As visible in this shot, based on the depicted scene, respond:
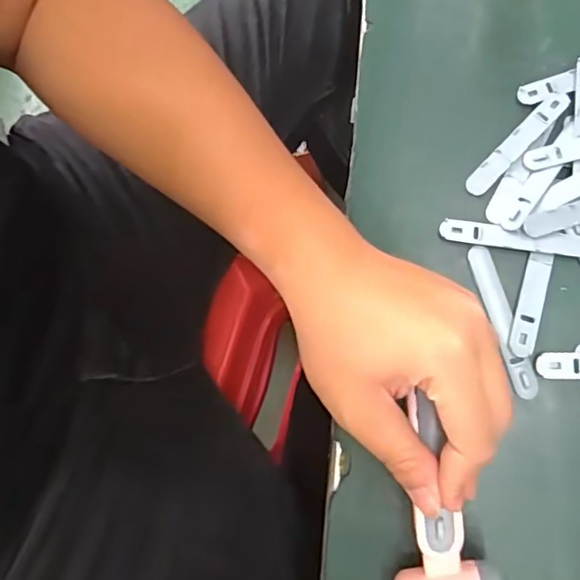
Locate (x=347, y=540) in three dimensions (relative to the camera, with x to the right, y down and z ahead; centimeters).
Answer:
(3.8, 13.6, 33.9)

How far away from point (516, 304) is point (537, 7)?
23.0 cm

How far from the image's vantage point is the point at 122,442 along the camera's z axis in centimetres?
50.2

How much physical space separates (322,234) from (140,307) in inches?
8.98

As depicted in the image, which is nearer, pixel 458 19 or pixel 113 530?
pixel 458 19

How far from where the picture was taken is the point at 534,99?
339mm

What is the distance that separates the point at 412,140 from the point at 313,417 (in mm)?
579

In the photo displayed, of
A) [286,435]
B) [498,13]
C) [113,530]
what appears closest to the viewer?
[498,13]

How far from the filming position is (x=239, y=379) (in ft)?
2.104

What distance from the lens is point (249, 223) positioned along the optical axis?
29.0cm

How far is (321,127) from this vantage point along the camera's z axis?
560mm

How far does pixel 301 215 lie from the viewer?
28.9 cm

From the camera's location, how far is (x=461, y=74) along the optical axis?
357mm

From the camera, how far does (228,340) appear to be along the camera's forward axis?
599 mm

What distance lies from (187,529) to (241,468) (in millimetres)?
61

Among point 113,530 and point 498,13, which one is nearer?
point 498,13

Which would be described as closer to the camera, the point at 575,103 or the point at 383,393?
the point at 383,393

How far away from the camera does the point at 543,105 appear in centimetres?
33.4

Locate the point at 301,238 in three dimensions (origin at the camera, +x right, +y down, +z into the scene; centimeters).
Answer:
(0.8, -2.9, 28.4)

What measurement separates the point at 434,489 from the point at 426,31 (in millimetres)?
303

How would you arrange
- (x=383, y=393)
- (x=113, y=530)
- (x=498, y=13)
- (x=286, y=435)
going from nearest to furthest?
1. (x=383, y=393)
2. (x=498, y=13)
3. (x=113, y=530)
4. (x=286, y=435)

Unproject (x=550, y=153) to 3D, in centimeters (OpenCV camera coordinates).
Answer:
(17.3, -9.0, 32.7)

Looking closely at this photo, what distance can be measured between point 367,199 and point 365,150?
0.036 m
